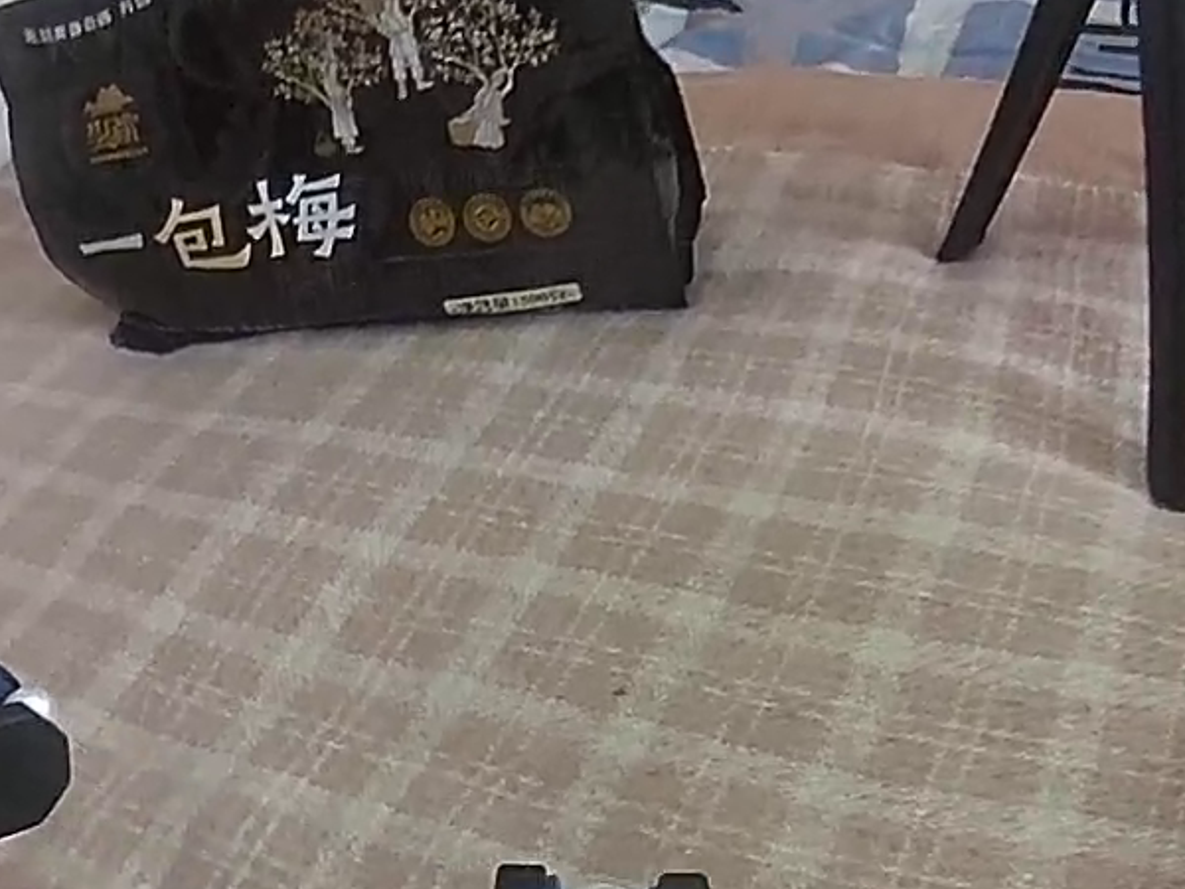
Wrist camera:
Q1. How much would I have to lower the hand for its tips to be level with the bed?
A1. Roughly 98 mm.

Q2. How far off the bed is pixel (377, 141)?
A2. Roughly 67 mm.

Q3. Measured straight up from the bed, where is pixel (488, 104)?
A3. Roughly 76 mm.

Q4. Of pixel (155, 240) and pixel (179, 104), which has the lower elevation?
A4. Pixel (155, 240).

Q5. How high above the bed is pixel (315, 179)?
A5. Roughly 56 mm.

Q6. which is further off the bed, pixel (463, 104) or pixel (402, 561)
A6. Pixel (463, 104).

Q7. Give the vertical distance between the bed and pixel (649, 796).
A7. Roughly 0 mm.

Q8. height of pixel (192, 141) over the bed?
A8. Roughly 77 mm.

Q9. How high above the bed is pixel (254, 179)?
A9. Roughly 61 mm.

